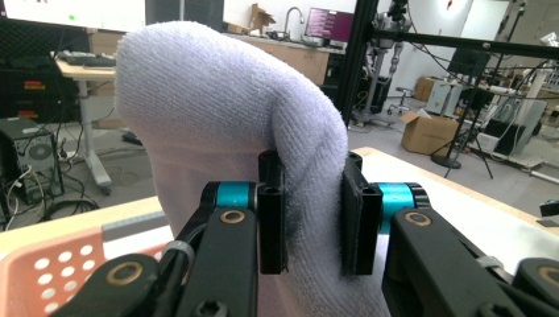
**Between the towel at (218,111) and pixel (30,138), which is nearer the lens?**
The towel at (218,111)

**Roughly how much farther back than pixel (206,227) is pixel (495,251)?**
393 millimetres

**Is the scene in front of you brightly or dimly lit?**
Brightly lit

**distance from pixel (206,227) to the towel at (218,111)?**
38 millimetres

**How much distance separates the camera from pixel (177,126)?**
92 millimetres

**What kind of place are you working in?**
A lab or workshop

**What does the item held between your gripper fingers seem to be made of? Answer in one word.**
Fabric

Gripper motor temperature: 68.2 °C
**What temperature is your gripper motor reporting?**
My gripper motor is reporting 68.2 °C.

